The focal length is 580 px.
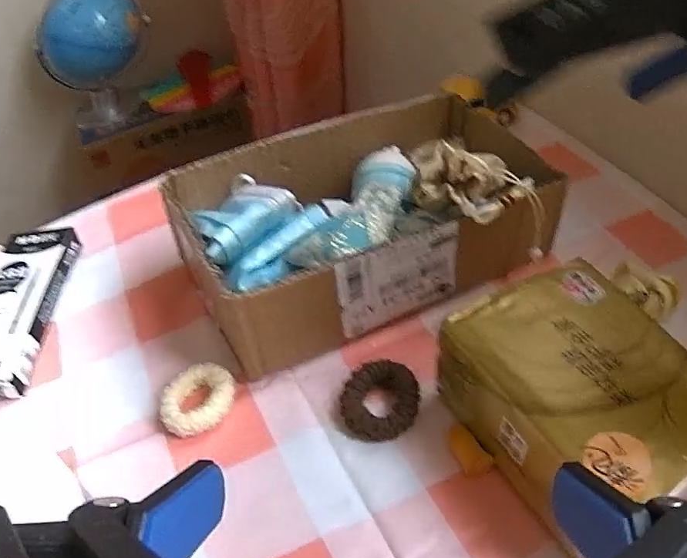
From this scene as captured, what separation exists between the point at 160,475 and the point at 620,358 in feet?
0.77

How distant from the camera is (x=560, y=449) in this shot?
209 mm

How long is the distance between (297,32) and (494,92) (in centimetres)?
69.6

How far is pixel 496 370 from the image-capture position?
0.24 metres

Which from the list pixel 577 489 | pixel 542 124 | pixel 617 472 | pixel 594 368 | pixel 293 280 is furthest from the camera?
pixel 542 124

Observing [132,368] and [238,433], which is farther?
[132,368]

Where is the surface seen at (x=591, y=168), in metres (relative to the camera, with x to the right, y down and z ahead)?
(0.210, -0.099, 0.456)

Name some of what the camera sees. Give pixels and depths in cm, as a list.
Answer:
- beige drawstring pouch (464, 185): 31.1 cm
- gold tissue pack (589, 385): 22.7 cm
- brown scrunchie (381, 402): 30.1 cm
- cardboard box (318, 294): 29.2 cm
- cream scrunchie (197, 398): 31.4 cm
- black-and-white carton (9, 317): 35.2 cm

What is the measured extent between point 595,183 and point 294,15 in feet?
1.89

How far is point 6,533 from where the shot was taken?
74 millimetres

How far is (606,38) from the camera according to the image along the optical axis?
17.3cm

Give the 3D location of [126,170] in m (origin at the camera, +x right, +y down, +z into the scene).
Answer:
(-0.410, -0.209, 1.023)

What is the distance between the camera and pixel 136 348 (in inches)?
13.72

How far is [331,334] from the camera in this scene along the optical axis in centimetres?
31.9

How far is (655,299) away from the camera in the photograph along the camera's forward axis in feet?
1.03

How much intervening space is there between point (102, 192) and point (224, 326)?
32.68 inches

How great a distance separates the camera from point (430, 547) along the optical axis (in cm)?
24.0
